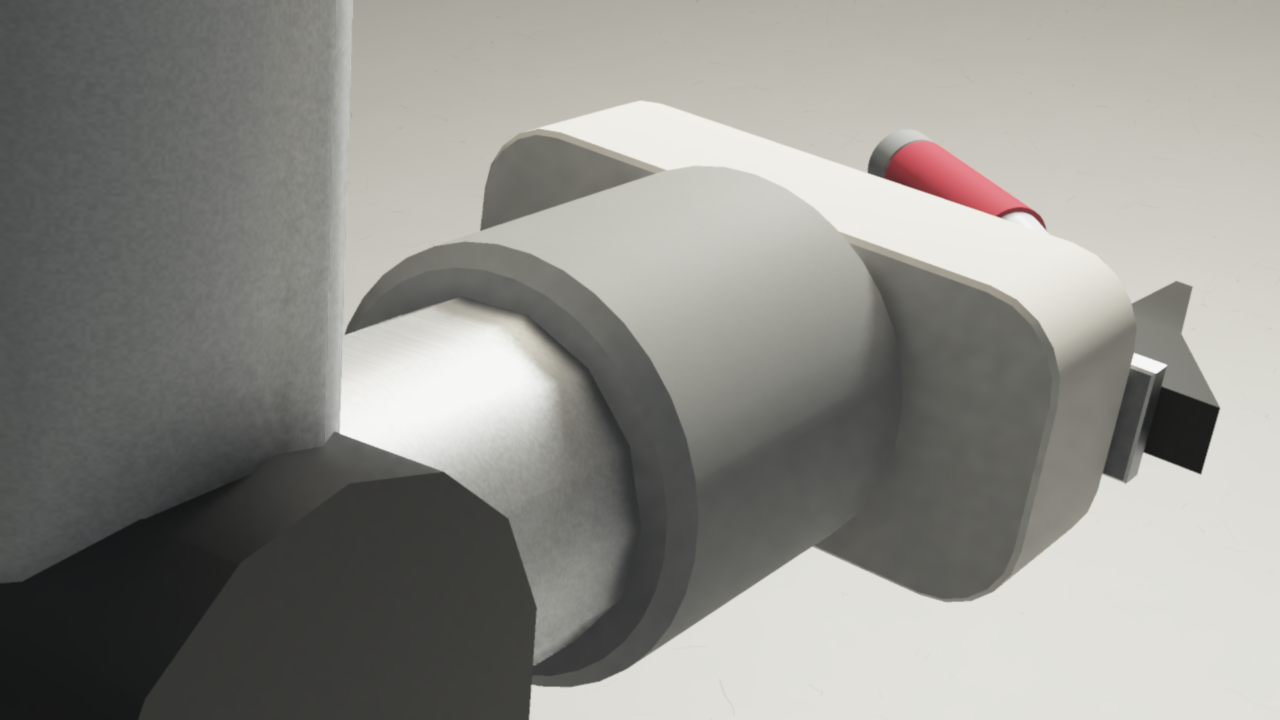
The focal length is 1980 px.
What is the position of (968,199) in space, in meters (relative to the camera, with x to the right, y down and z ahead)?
(0.067, -0.033, 0.406)

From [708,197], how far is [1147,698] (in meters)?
0.576

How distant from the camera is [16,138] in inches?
6.90

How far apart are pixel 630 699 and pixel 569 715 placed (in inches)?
1.06

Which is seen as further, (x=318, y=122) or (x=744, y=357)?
(x=744, y=357)

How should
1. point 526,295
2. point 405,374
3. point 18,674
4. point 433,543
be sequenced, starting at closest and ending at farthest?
point 18,674 → point 433,543 → point 405,374 → point 526,295

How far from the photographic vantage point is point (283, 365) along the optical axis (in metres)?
0.197

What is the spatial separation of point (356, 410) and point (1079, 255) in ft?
0.444

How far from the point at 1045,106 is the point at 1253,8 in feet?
0.817

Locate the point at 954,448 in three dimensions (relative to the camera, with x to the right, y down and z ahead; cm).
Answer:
(4.9, 1.4, 30.9)

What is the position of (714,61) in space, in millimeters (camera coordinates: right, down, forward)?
(54, -217, 1438)

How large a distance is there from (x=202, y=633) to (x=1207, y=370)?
919 mm

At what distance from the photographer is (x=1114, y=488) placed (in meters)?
0.946

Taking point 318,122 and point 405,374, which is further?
point 405,374

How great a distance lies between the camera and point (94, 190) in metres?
0.178

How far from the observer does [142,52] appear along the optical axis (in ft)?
0.574

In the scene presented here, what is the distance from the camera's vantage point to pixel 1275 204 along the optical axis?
1199 mm

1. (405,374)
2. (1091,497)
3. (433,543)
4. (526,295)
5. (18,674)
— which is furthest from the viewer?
(1091,497)

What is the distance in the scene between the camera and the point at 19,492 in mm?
187

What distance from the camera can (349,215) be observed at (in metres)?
1.243

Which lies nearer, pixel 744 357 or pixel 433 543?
pixel 433 543

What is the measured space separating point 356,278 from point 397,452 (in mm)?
947

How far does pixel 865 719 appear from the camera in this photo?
811 millimetres
